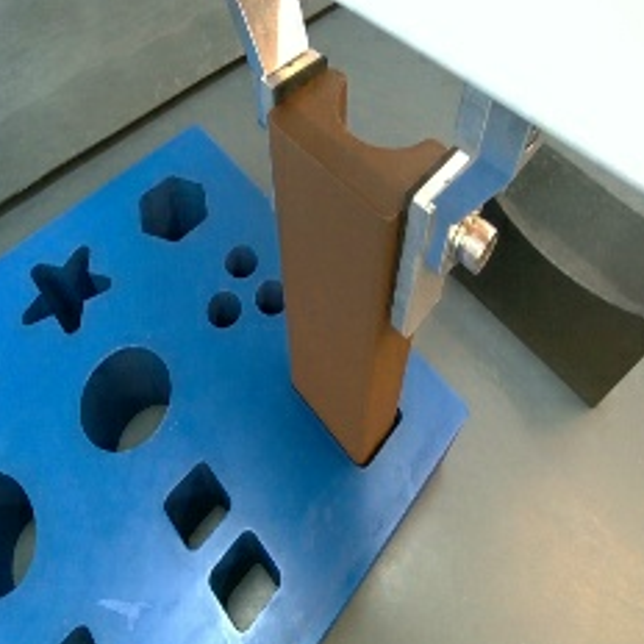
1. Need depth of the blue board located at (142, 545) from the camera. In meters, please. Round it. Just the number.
0.18
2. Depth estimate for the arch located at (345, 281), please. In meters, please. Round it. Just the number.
0.14
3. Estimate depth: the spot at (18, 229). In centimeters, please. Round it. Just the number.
31
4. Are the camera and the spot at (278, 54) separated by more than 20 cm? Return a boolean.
false
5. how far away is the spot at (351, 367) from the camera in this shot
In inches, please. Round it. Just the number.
6
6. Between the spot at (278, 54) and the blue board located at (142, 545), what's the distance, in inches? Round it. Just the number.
6
